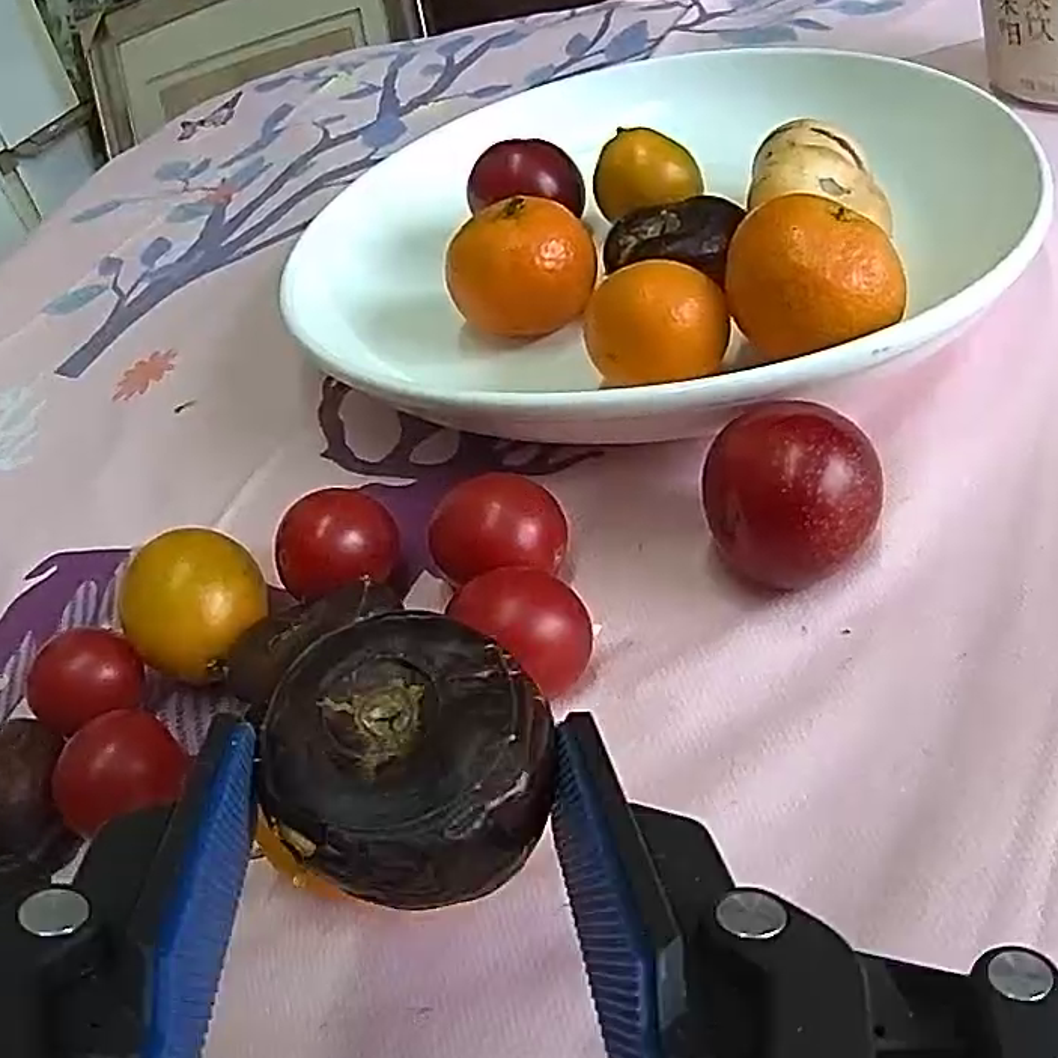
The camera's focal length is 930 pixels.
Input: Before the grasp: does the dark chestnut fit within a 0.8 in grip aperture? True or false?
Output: false
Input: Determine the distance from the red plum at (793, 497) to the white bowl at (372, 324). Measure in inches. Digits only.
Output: 6.7
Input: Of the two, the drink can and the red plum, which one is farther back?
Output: drink can
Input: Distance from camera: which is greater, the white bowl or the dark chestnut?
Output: white bowl
